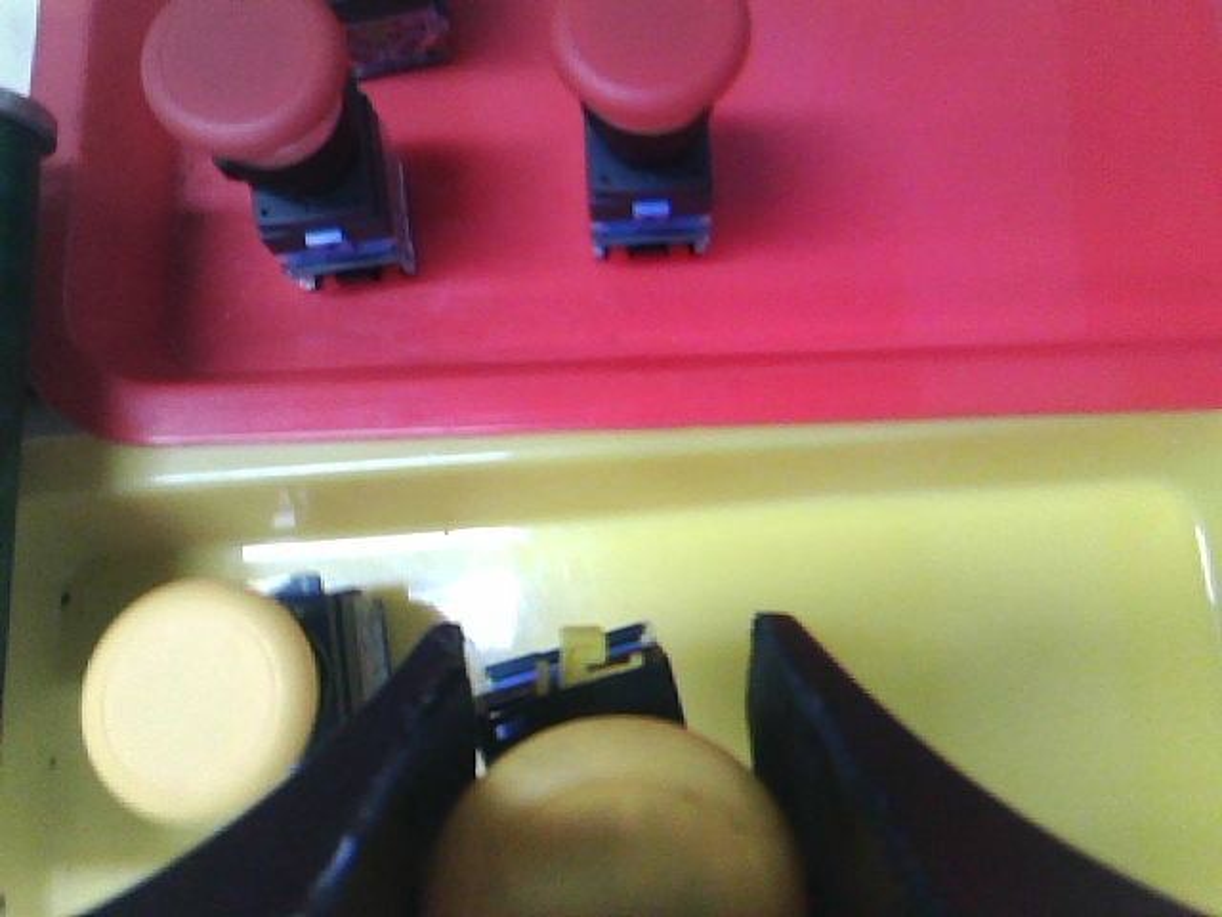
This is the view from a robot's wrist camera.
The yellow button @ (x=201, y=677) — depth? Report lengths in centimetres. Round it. Roughly 16 centimetres.
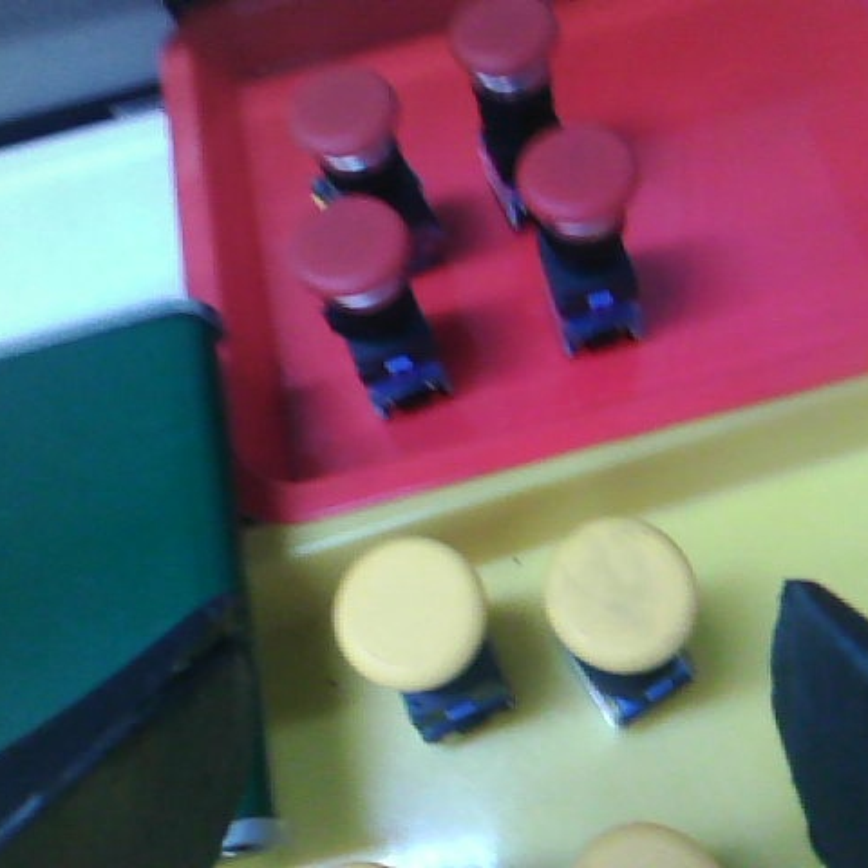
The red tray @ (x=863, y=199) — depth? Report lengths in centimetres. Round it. Roughly 36 centimetres.
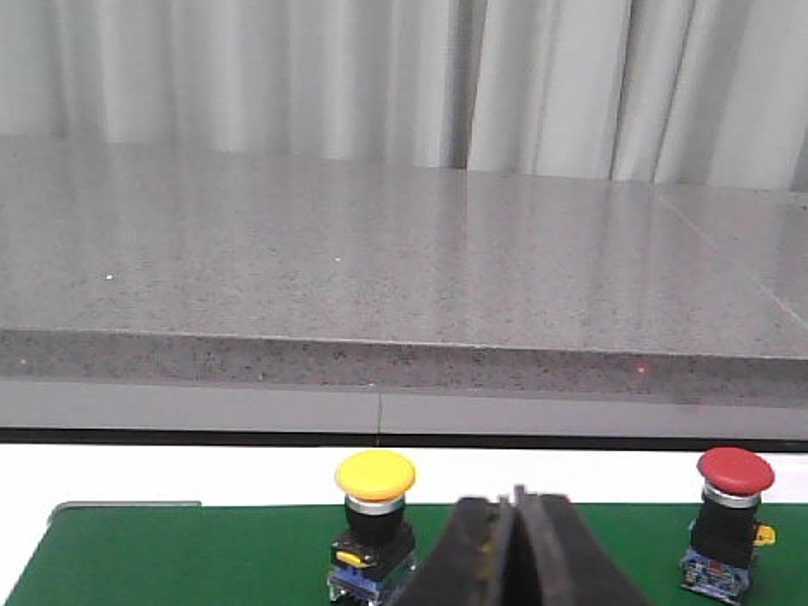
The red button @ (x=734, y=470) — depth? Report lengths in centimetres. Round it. Roughly 43 centimetres.
